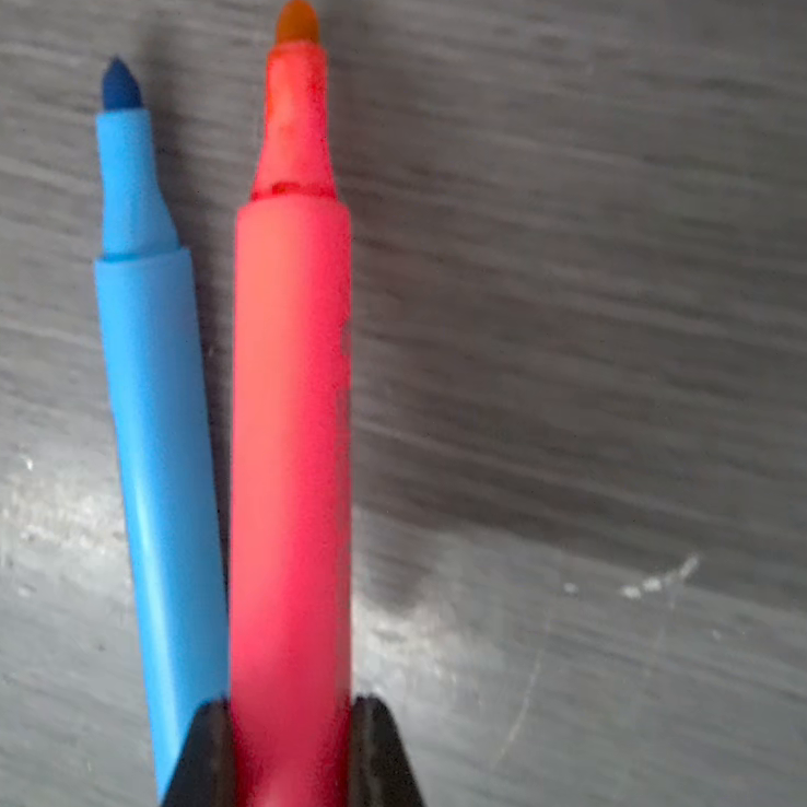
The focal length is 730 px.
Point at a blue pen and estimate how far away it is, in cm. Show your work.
Position in the image: (160, 428)
Edge pixels: (114, 432), (207, 422)
Span in the image = √((207 − 114)² + (432 − 422)²) = 94 px
Physical span ≈ 1.4 cm
Distance from the camera = focal length × physical span ÷ span in the image = 730 × 1.4 ÷ 94 = 10.9 cm
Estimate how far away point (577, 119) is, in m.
0.098
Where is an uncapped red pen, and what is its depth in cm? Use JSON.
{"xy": [293, 395], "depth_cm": 8.7}
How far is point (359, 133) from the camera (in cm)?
10.7
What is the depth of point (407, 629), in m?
0.123
